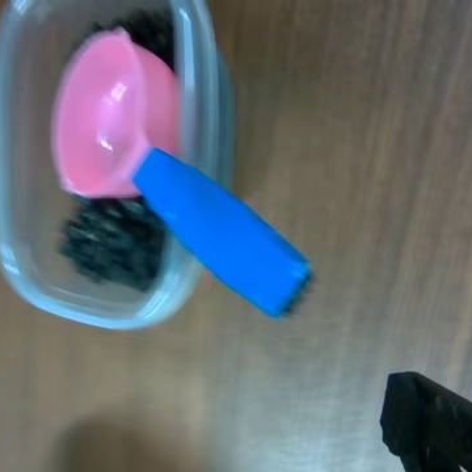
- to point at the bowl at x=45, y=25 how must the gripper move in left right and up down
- 73 millimeters to the left / 79 millimeters up
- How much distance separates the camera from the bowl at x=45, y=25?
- 209 millimeters
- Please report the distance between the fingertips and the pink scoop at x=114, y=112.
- 140 millimeters
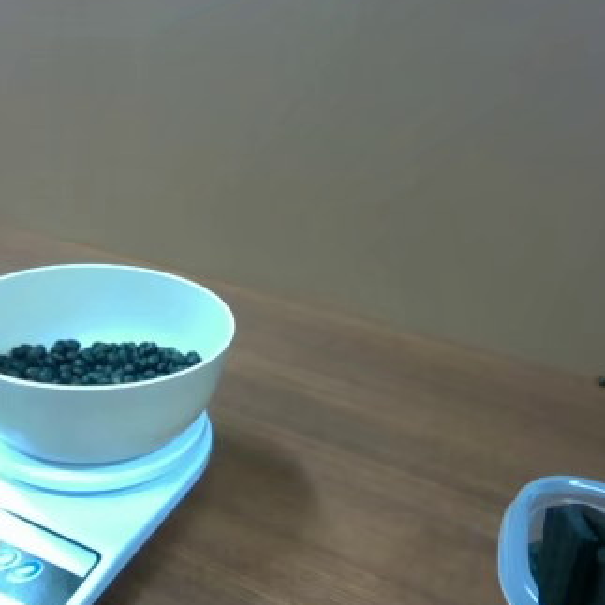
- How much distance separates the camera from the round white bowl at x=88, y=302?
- 434 millimeters
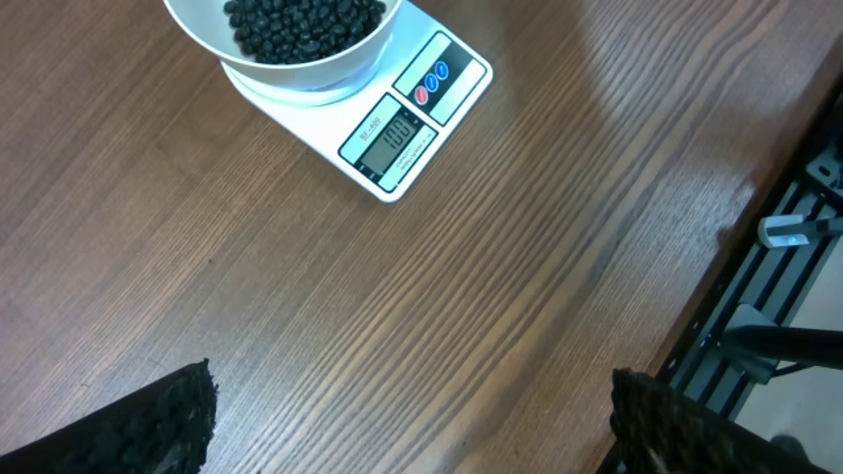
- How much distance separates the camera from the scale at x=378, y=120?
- 344 millimeters
